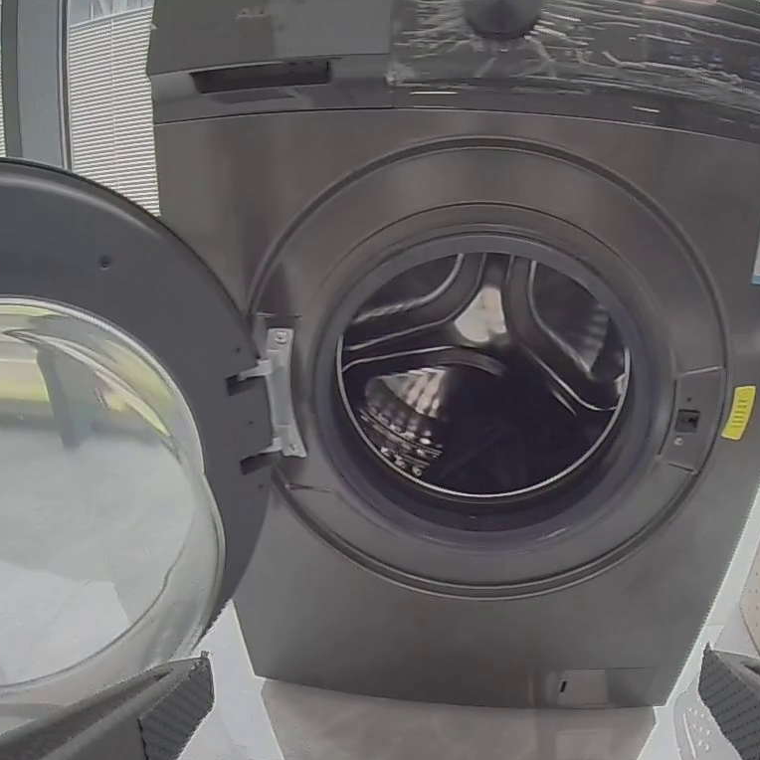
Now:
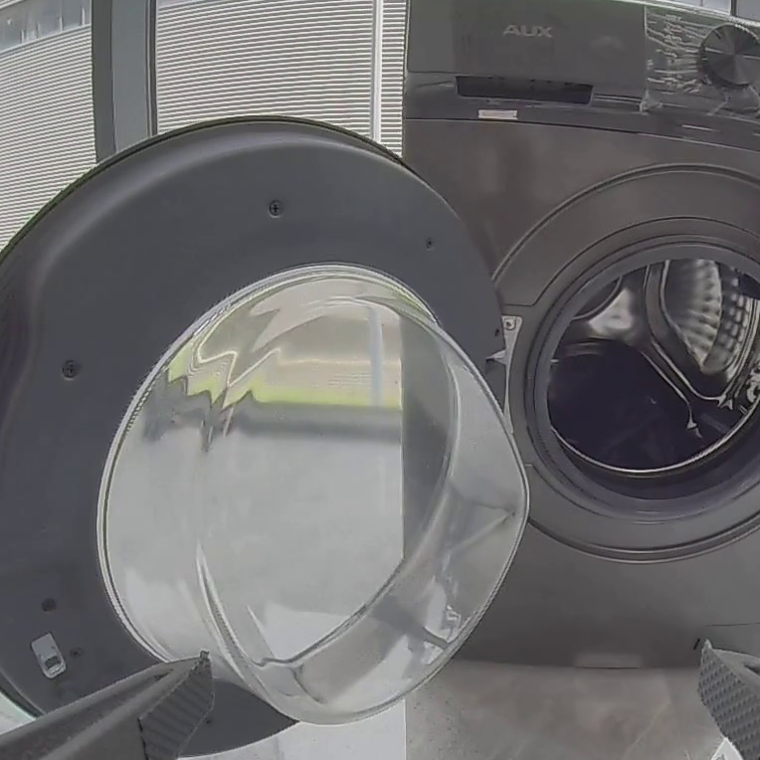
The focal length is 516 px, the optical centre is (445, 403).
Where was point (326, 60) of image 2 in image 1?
hidden
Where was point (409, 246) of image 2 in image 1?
[78, 267]
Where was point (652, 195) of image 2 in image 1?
[422, 180]
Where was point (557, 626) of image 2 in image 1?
[400, 660]
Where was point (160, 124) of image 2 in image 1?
[71, 134]
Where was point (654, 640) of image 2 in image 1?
[512, 679]
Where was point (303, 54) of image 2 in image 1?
hidden
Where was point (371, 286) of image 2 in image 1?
[30, 315]
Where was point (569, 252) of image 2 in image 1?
[333, 253]
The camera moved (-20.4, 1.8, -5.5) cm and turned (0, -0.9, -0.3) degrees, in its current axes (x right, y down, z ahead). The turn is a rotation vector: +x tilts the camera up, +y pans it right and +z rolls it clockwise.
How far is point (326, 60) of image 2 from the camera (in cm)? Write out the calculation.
Match in image 1: hidden, so can't triangulate
Estimated depth ~ 106.7 cm
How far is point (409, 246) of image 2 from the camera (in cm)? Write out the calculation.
Match in image 1: (78, 267)
Lens distortion: too large to triangulate
Estimated depth ~ 34.1 cm
